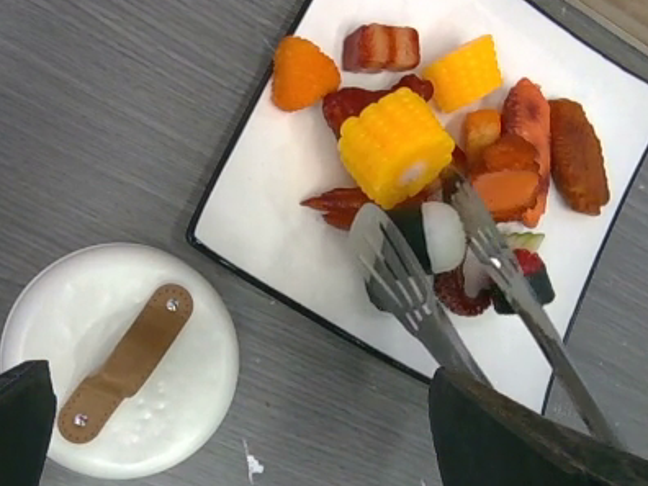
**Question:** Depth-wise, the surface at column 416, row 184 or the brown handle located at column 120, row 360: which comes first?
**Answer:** The brown handle located at column 120, row 360.

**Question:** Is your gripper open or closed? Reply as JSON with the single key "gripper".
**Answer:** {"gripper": "open"}

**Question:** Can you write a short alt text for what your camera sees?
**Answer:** A robot gripper reaches over a white plate of assorted food pieces beside a round white lid with a brown strap.

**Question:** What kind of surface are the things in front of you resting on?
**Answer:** They are resting on a grey surface with a streaky, wood-like grain.

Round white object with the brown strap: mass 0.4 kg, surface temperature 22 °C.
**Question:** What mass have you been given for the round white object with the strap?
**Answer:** 0.4 kg

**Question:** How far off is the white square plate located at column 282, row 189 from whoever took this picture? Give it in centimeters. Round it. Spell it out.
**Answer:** Thirty-two centimetres.

